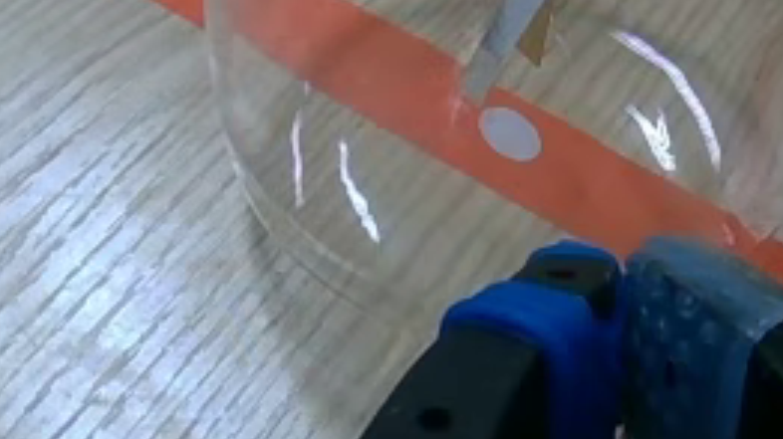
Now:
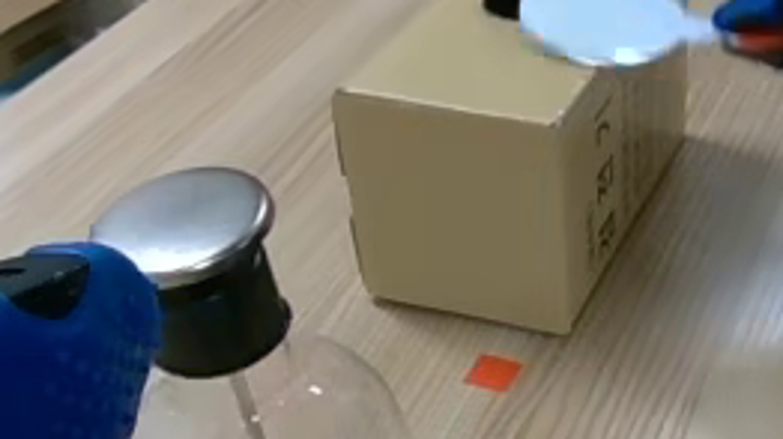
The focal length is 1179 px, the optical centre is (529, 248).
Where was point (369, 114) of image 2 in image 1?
out of view
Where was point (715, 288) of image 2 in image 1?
out of view
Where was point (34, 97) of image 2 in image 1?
out of view
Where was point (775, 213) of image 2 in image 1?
out of view
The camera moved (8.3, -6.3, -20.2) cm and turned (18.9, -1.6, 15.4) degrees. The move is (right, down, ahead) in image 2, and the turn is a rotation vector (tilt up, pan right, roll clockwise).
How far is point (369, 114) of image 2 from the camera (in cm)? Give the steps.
Match in image 1: out of view, so can't triangulate
Estimated depth ≈ 46.6 cm
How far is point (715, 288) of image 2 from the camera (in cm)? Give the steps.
Match in image 1: out of view, so can't triangulate
Estimated depth ≈ 51.4 cm
